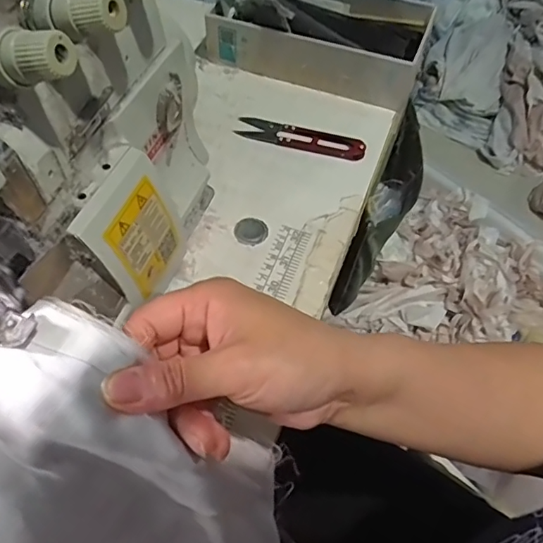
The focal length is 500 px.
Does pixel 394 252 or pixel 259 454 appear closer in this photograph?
pixel 259 454

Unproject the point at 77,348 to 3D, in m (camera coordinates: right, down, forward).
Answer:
(-0.086, 0.034, 0.222)

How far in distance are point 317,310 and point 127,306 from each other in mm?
136

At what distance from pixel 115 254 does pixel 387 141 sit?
0.303m

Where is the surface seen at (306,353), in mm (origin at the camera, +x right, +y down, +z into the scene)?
(16, 38, 232)

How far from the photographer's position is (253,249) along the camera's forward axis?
39.4 cm

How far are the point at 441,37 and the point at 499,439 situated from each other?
5.349 feet

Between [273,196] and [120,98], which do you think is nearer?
[120,98]

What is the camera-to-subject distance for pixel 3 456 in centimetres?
18.9

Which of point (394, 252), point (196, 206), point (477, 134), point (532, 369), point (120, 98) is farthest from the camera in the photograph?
point (477, 134)

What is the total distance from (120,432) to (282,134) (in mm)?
325

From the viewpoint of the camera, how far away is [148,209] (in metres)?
0.302

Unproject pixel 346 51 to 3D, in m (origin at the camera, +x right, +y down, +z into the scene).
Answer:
(0.068, -0.201, 0.461)

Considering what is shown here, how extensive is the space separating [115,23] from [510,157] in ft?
5.063

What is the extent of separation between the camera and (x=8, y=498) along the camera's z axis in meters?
0.182

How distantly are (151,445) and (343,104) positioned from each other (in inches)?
15.09

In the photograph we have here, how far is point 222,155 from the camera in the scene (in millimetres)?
449

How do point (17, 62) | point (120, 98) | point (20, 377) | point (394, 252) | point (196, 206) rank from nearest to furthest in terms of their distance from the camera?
1. point (17, 62)
2. point (20, 377)
3. point (120, 98)
4. point (196, 206)
5. point (394, 252)

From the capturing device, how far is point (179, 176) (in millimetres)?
380

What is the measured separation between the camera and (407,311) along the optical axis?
0.796 m

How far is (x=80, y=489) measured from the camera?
0.664 feet

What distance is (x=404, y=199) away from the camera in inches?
21.11

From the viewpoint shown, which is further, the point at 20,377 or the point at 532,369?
the point at 532,369
